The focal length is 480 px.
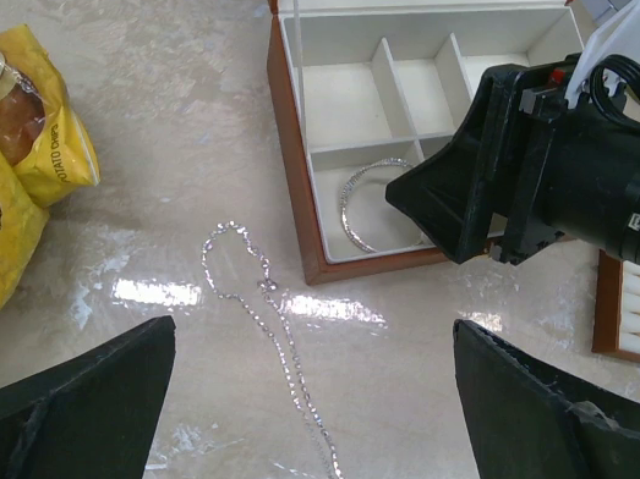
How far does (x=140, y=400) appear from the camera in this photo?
0.12 metres

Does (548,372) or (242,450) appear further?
(242,450)

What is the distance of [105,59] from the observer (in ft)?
1.14

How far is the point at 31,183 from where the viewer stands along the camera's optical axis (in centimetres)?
26.4

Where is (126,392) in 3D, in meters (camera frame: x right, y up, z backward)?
(-0.046, -0.037, -0.114)

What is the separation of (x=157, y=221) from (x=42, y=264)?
0.246 feet

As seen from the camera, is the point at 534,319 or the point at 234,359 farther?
the point at 534,319

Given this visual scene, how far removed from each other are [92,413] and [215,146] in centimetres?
27.0

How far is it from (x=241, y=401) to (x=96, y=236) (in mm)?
144

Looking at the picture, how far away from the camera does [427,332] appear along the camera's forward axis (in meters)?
0.34

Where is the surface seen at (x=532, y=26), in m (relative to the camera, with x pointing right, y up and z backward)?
(0.168, 0.168, -0.370)

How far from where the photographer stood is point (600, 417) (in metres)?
0.07

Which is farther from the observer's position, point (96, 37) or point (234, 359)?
point (96, 37)

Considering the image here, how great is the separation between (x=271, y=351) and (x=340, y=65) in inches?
8.76

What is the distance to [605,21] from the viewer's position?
0.623ft

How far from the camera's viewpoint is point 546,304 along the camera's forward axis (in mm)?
361

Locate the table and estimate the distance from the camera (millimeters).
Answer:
[159,110], 345 millimeters

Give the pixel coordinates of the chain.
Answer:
(268,307)

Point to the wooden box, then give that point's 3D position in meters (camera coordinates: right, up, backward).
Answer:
[288,136], at (-0.021, 0.068, -0.318)

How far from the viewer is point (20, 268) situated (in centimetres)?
25.3
